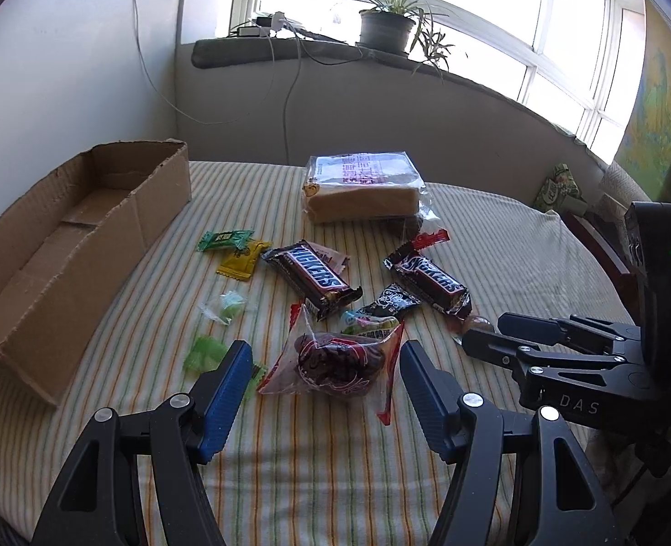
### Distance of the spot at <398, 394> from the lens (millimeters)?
155

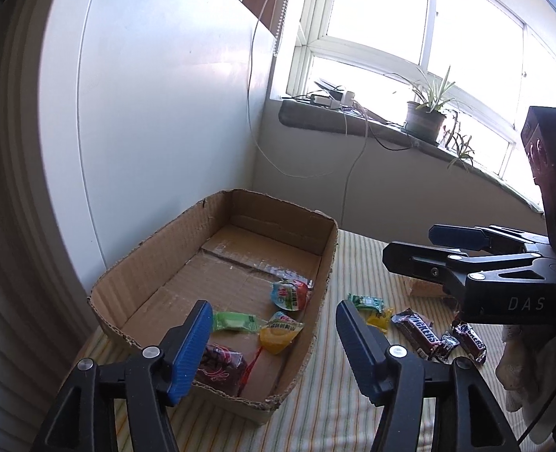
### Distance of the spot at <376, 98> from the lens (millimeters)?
1198

